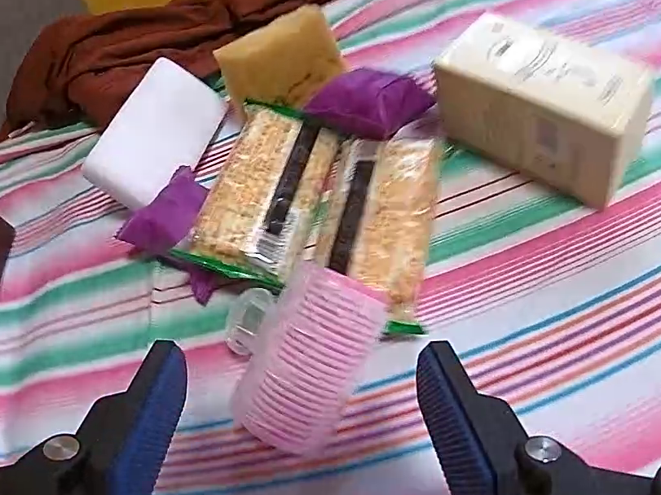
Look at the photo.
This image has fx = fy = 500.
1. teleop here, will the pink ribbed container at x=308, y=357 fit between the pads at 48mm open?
Yes
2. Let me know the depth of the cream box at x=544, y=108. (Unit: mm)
183mm
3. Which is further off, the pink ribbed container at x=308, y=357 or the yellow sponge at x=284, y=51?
The yellow sponge
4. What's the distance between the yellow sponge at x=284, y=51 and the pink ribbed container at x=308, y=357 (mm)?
176mm
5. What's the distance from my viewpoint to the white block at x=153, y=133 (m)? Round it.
0.28m
